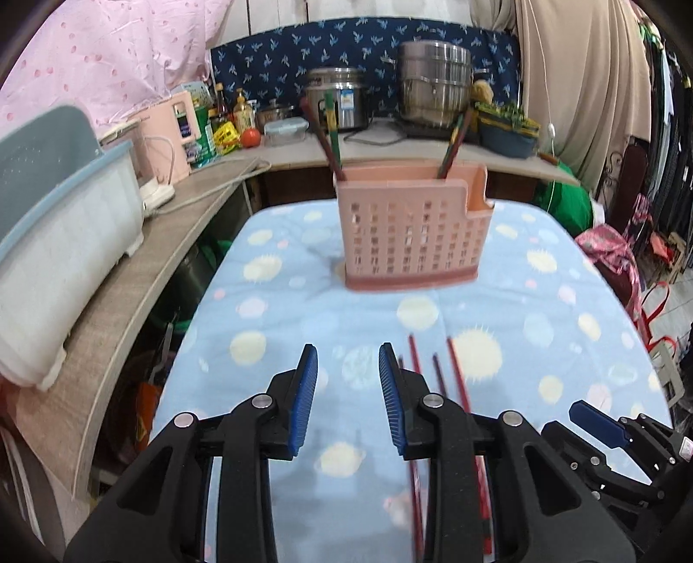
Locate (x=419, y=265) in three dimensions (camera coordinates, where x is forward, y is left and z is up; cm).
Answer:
(31.7, -8.8, 1.9)

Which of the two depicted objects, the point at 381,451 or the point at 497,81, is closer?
the point at 381,451

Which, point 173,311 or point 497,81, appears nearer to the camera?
point 173,311

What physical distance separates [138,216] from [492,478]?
0.504 metres

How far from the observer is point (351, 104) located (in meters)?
0.803

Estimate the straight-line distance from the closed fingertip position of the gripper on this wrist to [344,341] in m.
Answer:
0.164

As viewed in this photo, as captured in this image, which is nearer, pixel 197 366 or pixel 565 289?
pixel 197 366

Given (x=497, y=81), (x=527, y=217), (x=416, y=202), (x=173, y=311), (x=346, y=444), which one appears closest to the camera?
(x=346, y=444)

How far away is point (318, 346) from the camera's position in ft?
0.946

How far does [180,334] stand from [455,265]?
570 millimetres

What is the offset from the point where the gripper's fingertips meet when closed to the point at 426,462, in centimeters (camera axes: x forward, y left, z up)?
(5.6, -7.0, -12.5)

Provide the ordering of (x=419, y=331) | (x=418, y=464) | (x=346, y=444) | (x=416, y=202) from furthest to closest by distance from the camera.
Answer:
1. (x=419, y=331)
2. (x=416, y=202)
3. (x=346, y=444)
4. (x=418, y=464)

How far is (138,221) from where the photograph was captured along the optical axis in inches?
13.17

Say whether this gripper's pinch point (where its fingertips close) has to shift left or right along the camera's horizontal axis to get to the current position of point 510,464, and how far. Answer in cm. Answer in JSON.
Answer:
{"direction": "right", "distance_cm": 4.3}

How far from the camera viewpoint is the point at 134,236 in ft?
1.101

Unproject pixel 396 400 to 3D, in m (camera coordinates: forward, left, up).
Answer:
(0.084, -0.017, -0.041)

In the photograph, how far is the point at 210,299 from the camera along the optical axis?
35.3 centimetres

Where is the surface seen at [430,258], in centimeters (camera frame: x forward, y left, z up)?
(31.1, -10.0, 2.7)

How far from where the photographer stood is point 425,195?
9.95 inches

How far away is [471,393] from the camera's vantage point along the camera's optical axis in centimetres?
23.0

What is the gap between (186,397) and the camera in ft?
0.788

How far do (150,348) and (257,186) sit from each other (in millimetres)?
592

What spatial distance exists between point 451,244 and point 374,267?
0.329 feet

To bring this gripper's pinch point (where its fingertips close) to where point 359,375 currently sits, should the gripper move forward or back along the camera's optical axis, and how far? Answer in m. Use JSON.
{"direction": "forward", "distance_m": 0.128}

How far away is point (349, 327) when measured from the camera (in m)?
0.304

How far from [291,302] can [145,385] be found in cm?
32.2

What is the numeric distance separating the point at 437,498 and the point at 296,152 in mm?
837
